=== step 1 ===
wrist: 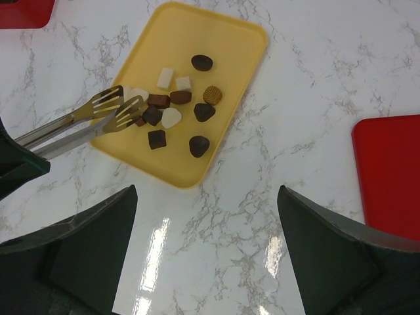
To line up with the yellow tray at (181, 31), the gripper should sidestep left.
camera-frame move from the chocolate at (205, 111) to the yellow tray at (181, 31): 4 cm left, 16 cm up and 6 cm forward
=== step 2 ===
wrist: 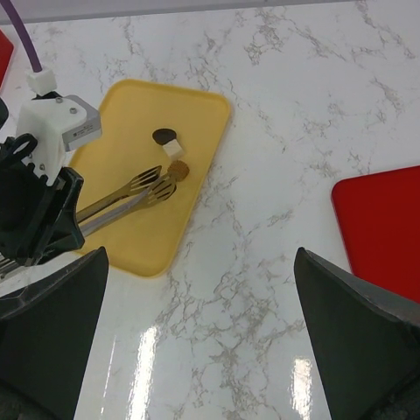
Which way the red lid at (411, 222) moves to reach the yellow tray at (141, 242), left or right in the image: left.
